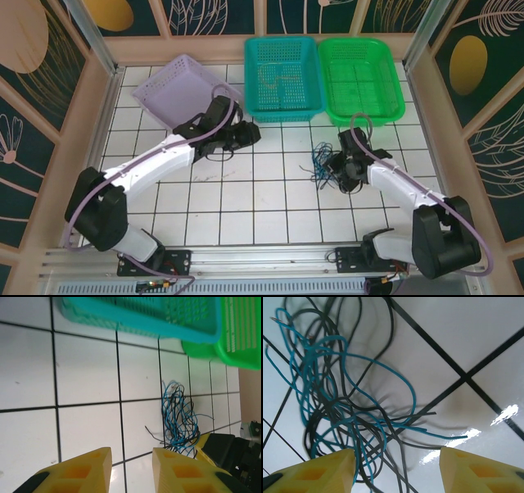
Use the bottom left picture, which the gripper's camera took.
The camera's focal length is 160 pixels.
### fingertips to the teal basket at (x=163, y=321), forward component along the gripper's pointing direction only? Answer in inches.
About 5.2 in along the axis.

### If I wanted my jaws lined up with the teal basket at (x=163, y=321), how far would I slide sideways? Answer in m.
Just about 0.036 m right.

